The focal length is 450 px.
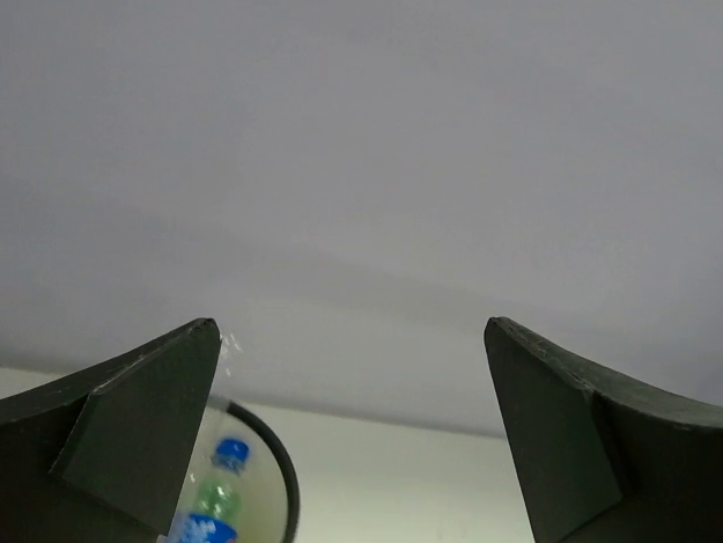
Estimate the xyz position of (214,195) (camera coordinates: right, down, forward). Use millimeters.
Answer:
(-173, -90, 536)

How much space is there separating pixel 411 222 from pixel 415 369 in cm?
27.2

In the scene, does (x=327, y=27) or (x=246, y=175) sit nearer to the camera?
(x=327, y=27)

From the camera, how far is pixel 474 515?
0.71 m

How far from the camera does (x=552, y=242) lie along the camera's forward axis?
61.7 centimetres

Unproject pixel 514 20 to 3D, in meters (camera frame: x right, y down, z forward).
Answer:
(0.153, -0.252, 0.450)

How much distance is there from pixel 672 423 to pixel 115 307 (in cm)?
66.5

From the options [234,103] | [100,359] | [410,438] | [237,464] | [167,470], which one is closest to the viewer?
[167,470]

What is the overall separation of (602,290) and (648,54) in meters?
0.33

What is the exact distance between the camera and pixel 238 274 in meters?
0.60

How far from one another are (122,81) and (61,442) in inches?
18.90

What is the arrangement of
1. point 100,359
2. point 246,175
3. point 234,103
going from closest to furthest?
point 234,103 → point 246,175 → point 100,359

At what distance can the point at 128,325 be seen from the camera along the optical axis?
629 millimetres

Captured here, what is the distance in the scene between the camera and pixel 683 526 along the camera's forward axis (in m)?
0.06

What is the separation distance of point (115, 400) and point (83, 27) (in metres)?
0.47

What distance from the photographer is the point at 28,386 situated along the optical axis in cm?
62.0

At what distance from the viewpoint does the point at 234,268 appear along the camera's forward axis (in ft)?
1.95

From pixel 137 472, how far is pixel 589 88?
558 mm

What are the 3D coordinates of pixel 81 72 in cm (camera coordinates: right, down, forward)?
(-27.7, -19.6, 44.8)

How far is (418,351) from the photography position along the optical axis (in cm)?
71.2

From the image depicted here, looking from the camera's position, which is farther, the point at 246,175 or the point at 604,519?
the point at 246,175

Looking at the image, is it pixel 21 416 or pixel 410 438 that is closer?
pixel 21 416

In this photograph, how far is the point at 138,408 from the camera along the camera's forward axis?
9.9 cm
